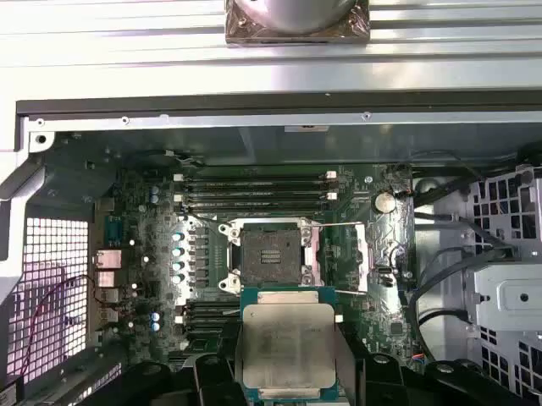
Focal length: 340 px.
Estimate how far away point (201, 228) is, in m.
0.332
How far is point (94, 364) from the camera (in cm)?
28.6
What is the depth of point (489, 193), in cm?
31.1
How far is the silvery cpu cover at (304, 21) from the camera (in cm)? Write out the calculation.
Physical size: about 15.4 cm
Edge pixels: (227, 21), (368, 21)
Size in pixels = 368 - 227 = 141 px
Distance from the camera = focal length * physical size / size in pixels = 340 * 15.4 / 141 = 37.1 cm
